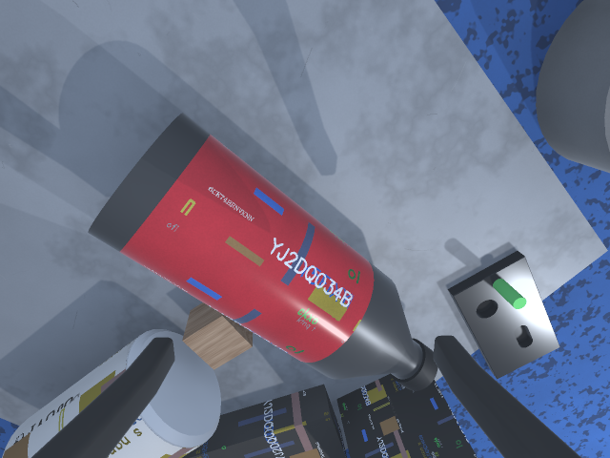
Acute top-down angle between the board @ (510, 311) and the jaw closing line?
59°
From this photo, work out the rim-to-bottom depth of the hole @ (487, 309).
0.7 cm
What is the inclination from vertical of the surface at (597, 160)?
1°
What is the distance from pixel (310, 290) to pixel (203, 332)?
8.5 cm
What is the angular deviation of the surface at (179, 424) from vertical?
0°
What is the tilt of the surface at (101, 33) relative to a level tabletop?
0°
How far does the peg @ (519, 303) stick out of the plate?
2.3 cm
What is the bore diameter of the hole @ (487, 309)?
1.6 cm
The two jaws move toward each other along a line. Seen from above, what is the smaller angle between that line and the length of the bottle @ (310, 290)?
42°
